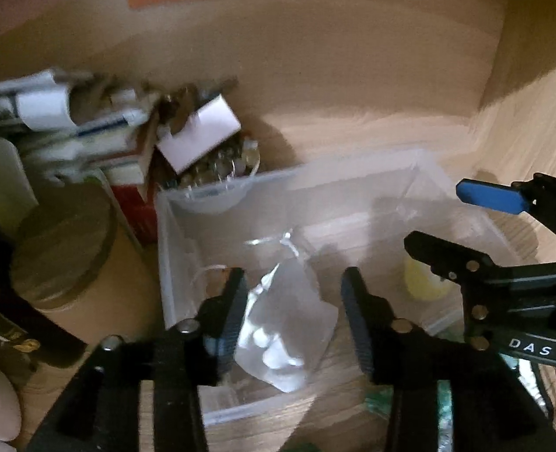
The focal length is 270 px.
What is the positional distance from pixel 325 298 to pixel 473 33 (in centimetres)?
42.1

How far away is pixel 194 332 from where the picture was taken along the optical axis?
0.259 feet

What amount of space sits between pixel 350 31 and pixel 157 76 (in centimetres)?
21.4

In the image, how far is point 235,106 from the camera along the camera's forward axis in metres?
0.28

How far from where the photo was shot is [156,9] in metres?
0.17

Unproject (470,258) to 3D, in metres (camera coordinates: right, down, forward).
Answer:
(0.095, 0.018, 0.108)

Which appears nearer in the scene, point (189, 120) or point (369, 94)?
point (189, 120)

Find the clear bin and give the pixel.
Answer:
(173, 240)

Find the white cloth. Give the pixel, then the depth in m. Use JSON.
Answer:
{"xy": [285, 336], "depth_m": 0.177}

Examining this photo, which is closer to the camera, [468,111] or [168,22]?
[168,22]

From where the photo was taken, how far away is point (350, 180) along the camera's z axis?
24.1 cm

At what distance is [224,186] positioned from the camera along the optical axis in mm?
203

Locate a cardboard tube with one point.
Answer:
(64, 257)

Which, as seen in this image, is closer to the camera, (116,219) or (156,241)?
(116,219)

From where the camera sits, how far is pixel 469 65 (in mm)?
281

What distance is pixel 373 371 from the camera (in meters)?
0.07

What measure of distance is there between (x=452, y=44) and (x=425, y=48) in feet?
0.18

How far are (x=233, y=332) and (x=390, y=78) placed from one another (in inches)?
13.50

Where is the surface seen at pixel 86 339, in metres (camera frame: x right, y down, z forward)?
(-0.134, 0.080, 0.139)

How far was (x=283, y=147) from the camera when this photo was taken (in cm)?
33.3
